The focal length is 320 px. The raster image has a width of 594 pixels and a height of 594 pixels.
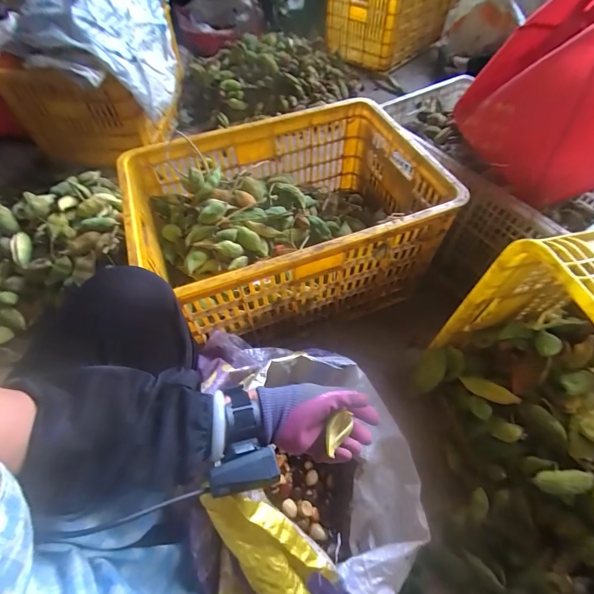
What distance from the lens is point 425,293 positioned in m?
0.89

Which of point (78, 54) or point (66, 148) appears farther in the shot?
point (66, 148)

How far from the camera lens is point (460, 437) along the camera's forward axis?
2.038ft

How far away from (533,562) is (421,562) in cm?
16.8

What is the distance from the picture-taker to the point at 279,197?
2.431 feet

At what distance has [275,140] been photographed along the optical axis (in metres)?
0.77

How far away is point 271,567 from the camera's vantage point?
0.34m

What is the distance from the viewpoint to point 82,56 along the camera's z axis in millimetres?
832

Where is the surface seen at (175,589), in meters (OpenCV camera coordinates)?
(-0.146, 0.352, 0.383)

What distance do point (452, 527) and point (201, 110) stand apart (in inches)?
61.90

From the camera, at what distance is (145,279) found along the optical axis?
367 mm

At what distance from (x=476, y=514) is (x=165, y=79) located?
1339 millimetres

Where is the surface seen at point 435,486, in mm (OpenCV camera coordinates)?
(267, 364, 614)

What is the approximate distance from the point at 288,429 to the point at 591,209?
91.9 cm

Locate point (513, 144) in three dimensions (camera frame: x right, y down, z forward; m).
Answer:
(0.450, -0.318, 0.664)

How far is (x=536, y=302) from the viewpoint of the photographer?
59.0 cm

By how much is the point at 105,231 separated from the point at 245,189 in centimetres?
35.7

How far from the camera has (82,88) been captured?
97.6 cm

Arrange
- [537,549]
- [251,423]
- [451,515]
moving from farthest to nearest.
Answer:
[451,515] > [537,549] > [251,423]

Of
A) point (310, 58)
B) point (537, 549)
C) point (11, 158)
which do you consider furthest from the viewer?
point (310, 58)

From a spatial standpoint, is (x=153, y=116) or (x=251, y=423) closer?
(x=251, y=423)

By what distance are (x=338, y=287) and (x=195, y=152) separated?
431 millimetres

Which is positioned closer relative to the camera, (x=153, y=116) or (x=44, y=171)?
(x=153, y=116)
